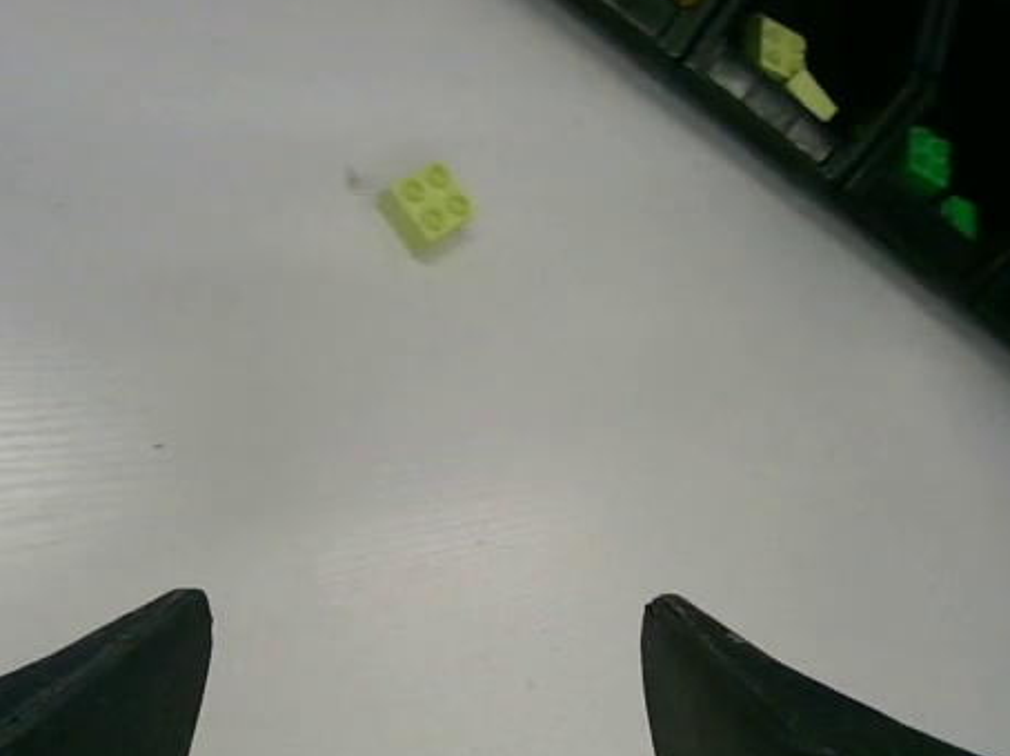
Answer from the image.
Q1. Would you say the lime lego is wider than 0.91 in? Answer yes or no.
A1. yes

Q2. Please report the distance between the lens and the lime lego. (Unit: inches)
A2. Approximately 15.6 in.

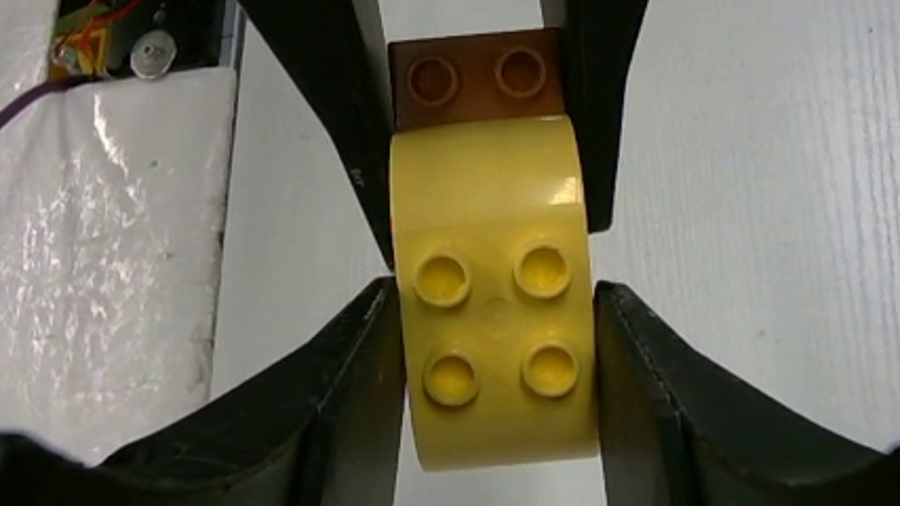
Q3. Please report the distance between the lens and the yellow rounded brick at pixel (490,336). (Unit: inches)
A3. Approximately 5.3 in.

